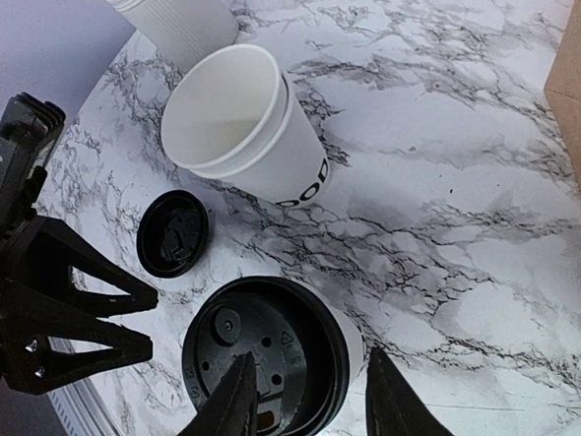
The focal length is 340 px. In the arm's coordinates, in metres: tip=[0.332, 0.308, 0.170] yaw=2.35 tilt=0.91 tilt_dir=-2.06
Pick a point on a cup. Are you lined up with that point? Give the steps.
Cup: at (307, 346)
Where the gripper would land if lowered straight down: (348, 357)
Gap right in the image ~ -0.014 m
Gap up in the image ~ 0.006 m
Image right, in the arm's axes = (cos(yaw), sin(yaw)) = (cos(2.35), sin(2.35)) = (-0.703, 0.711)
Image up, in the arm's axes = (-sin(yaw), cos(yaw)) = (-0.711, -0.703)
Move = gap right * image right + gap up * image up = -0.014 * (-0.703, 0.711) + 0.006 * (-0.711, -0.703) = (0.006, -0.014) m
Target = tip + move = (0.332, 0.308) + (0.006, -0.014) = (0.338, 0.294) m
Length of the move = sqrt(0.006**2 + (-0.014)**2) = 0.015 m
Lined up (within 0.02 m)? 0.015 < 0.02, so yes
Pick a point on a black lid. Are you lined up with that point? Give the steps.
Black lid: at (173, 228)
Where the gripper would land if lowered straight down: (348, 357)
Gap right in the image ~ -0.208 m
Gap up in the image ~ 0.113 m
Image right, in the arm's axes = (cos(yaw), sin(yaw)) = (cos(2.35), sin(2.35)) = (-0.703, 0.711)
Image up, in the arm's axes = (-sin(yaw), cos(yaw)) = (-0.711, -0.703)
Move = gap right * image right + gap up * image up = -0.208 * (-0.703, 0.711) + 0.113 * (-0.711, -0.703) = (0.066, -0.227) m
Target = tip + move = (0.332, 0.308) + (0.066, -0.227) = (0.398, 0.081) m
Length of the move = sqrt(0.066**2 + (-0.227)**2) = 0.236 m
Lined up (within 0.02 m)? 0.236 >= 0.02, so no
